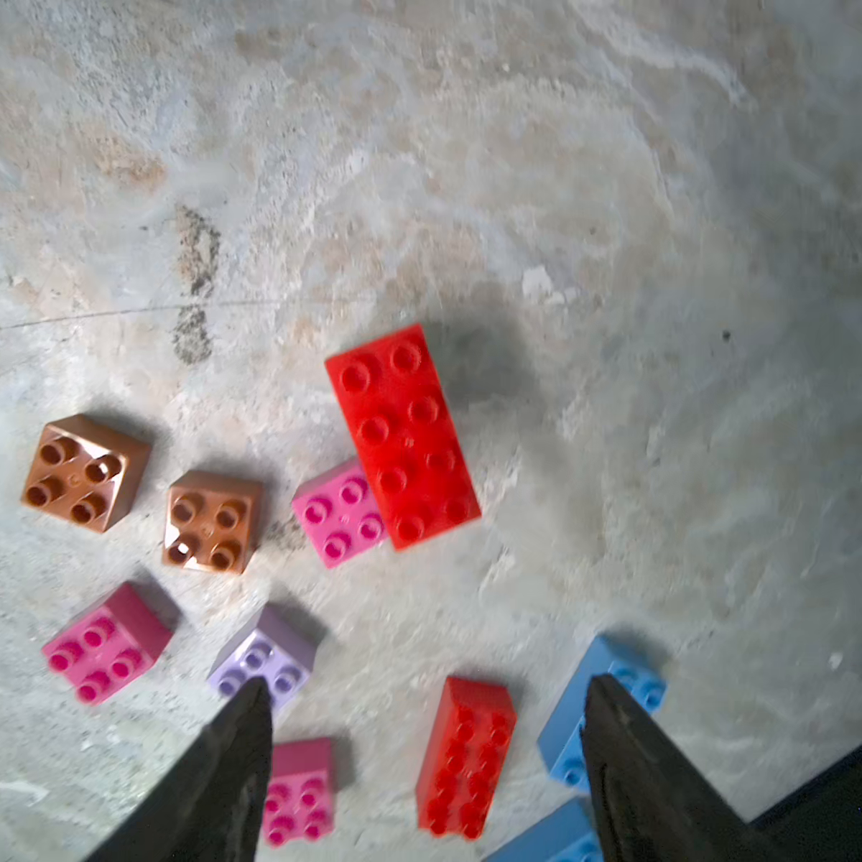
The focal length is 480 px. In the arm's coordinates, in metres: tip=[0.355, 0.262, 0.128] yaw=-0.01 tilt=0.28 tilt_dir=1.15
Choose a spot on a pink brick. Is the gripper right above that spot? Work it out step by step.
Pink brick: at (107, 648)
Where the gripper would land: (401, 552)
Offset right in the image ≈ -0.116 m
Offset up in the image ≈ -0.053 m
Image right, in the arm's axes = (cos(yaw), sin(yaw)) = (cos(-0.01), sin(-0.01)) = (1.000, -0.010)
Image up, in the arm's axes = (-sin(yaw), cos(yaw)) = (0.010, 1.000)
Move = offset right · image right + offset up · image up = -0.116 · (1.000, -0.010) + (-0.053) · (0.010, 1.000) = (-0.117, -0.052) m
Goal = tip + move = (0.355, 0.262) + (-0.117, -0.052) = (0.238, 0.210) m
Distance to move = √((-0.117)² + (-0.052)²) = 0.128 m
Lined up (within 0.02 m)? 0.128 ≥ 0.02, so no
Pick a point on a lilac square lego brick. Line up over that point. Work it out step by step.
Lilac square lego brick: at (270, 654)
Where the gripper would land: (401, 552)
Offset right in the image ≈ -0.052 m
Offset up in the image ≈ -0.061 m
Image right, in the arm's axes = (cos(yaw), sin(yaw)) = (cos(-0.01), sin(-0.01)) = (1.000, -0.010)
Image up, in the arm's axes = (-sin(yaw), cos(yaw)) = (0.010, 1.000)
Move = offset right · image right + offset up · image up = -0.052 · (1.000, -0.010) + (-0.061) · (0.010, 1.000) = (-0.053, -0.060) m
Goal = tip + move = (0.355, 0.262) + (-0.053, -0.060) = (0.302, 0.202) m
Distance to move = √((-0.053)² + (-0.060)²) = 0.080 m
Lined up already (within 0.02 m)? 0.080 ≥ 0.02, so no
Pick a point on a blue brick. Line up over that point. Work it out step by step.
Blue brick: at (610, 656)
Where the gripper would land: (401, 552)
Offset right in the image ≈ 0.100 m
Offset up in the image ≈ -0.075 m
Image right, in the arm's axes = (cos(yaw), sin(yaw)) = (cos(-0.01), sin(-0.01)) = (1.000, -0.010)
Image up, in the arm's axes = (-sin(yaw), cos(yaw)) = (0.010, 1.000)
Move = offset right · image right + offset up · image up = 0.100 · (1.000, -0.010) + (-0.075) · (0.010, 1.000) = (0.099, -0.076) m
Goal = tip + move = (0.355, 0.262) + (0.099, -0.076) = (0.454, 0.186) m
Distance to move = √(0.099² + (-0.076)²) = 0.125 m
Lined up already (within 0.02 m)? 0.125 ≥ 0.02, so no
